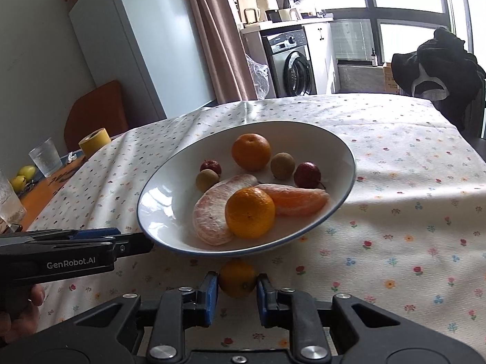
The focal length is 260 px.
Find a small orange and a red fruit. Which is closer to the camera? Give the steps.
Small orange: pixel (251, 153), depth ≈ 26.6 cm
Red fruit: pixel (307, 176), depth ≈ 22.5 cm
Depths: 22.5 < 26.6
Closer to the camera: red fruit
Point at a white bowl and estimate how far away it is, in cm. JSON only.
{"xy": [169, 196], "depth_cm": 26.8}
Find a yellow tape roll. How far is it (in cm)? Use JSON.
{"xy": [98, 139], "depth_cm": 54.1}
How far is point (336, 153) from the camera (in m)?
0.224
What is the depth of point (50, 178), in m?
0.586
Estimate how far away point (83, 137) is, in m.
1.089
